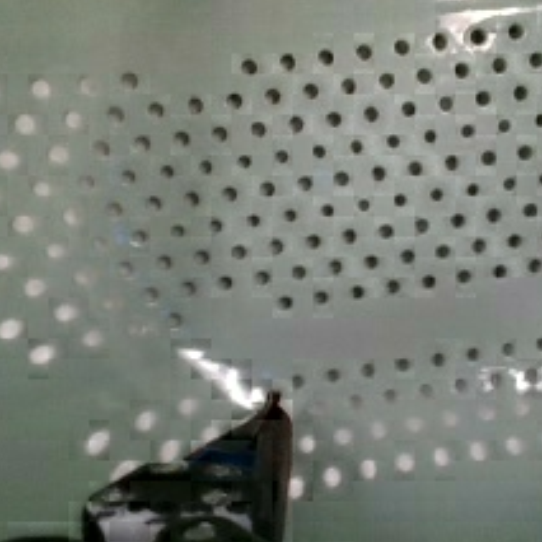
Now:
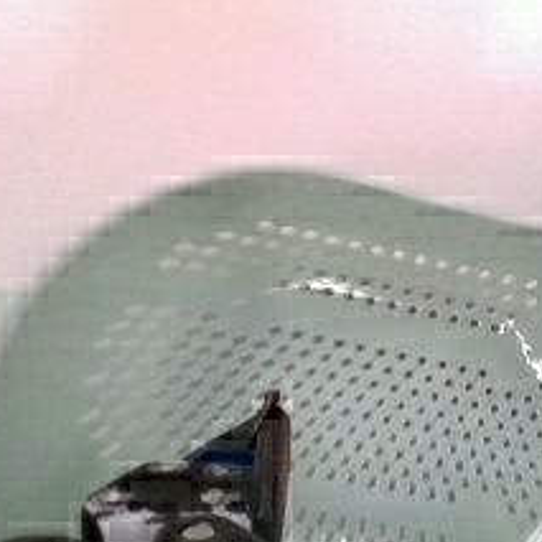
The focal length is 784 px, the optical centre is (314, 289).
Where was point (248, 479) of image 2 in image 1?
on the gripper
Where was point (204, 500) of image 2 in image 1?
on the gripper
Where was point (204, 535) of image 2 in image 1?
on the gripper
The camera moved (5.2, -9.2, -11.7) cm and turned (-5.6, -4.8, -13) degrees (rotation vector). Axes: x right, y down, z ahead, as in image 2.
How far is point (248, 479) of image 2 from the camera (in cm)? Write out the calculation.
In image 1: it moves with the camera, so can't triangulate
Estimated depth ≈ 12.1 cm
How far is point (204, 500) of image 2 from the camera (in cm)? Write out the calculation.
In image 1: it moves with the camera, so can't triangulate
Estimated depth ≈ 11.5 cm
